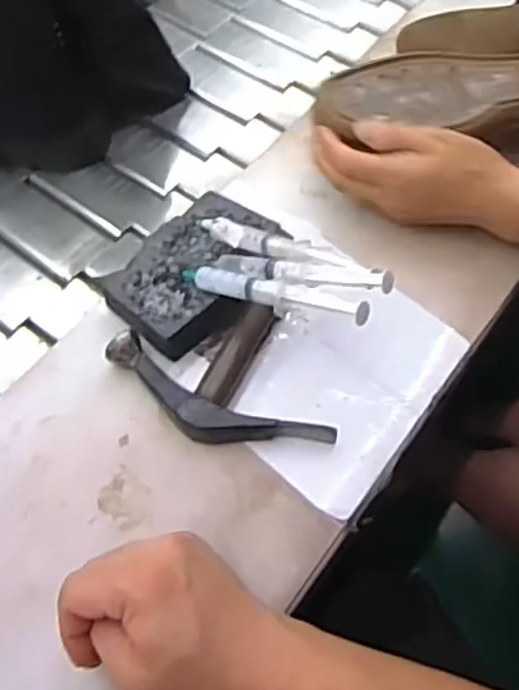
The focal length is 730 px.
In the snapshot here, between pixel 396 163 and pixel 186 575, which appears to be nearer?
pixel 186 575

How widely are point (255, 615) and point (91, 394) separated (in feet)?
0.693

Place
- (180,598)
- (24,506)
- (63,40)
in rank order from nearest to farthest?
(180,598) < (24,506) < (63,40)

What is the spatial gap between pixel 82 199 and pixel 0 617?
389 millimetres

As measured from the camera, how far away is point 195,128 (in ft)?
2.469

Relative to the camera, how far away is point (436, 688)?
0.397m

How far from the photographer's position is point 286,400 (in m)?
0.525

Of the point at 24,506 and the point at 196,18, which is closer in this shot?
the point at 24,506

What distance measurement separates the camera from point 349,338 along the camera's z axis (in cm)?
54.7

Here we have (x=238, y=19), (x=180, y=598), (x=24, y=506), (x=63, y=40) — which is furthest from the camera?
(x=238, y=19)

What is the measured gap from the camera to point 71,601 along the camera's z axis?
0.397 meters

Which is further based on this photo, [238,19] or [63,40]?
[238,19]

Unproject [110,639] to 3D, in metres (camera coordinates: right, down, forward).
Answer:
(-0.079, 0.156, 0.402)

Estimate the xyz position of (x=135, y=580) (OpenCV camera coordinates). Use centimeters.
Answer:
(-6.4, 12.0, 38.5)

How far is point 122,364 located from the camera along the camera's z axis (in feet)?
1.733

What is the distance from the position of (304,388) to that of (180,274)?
0.128 metres

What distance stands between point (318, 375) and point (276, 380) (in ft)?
0.104

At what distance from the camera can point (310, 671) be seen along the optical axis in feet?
1.298

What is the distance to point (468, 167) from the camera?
53.6 centimetres

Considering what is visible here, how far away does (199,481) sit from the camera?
1.647ft

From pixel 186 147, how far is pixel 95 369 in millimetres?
297

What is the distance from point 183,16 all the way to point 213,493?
23.91 inches

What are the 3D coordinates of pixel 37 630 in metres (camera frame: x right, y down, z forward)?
(-0.135, 0.174, 0.462)
